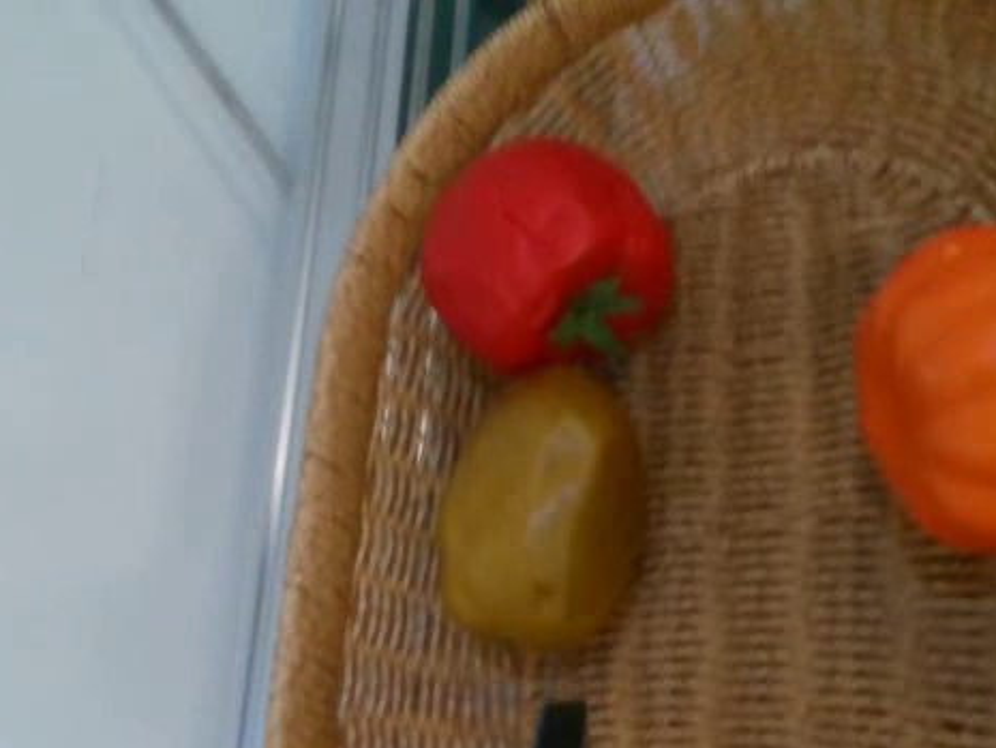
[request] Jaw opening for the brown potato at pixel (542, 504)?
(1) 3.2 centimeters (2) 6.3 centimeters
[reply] 2
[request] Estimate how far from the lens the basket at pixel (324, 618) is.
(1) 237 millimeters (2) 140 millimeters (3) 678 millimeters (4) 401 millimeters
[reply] 4
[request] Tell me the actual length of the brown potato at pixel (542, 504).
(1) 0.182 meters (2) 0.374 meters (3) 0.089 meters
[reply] 3
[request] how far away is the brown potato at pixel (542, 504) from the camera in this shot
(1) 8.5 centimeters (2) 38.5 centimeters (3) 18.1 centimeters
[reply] 2
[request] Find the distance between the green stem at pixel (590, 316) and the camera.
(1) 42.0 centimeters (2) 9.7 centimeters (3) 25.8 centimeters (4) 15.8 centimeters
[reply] 1
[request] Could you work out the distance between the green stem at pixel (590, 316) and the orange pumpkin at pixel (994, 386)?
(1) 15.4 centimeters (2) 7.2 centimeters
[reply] 1
